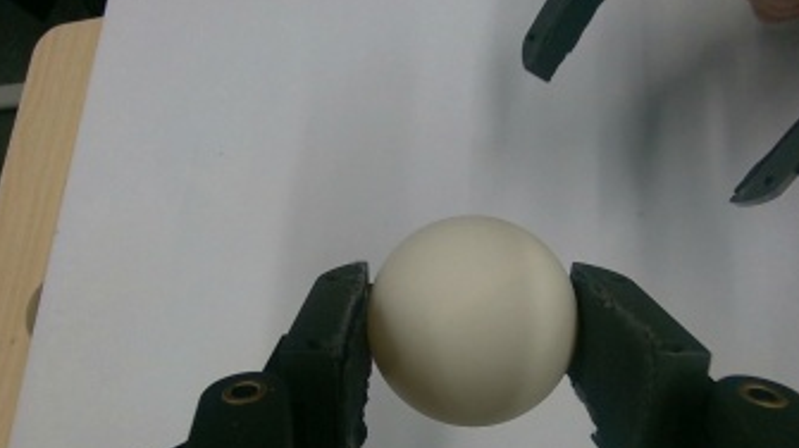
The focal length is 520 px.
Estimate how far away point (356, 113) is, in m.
0.329
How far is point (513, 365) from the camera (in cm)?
7.8
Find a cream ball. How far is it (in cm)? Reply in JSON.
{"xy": [471, 318], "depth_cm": 7.8}
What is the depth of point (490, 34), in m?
0.315
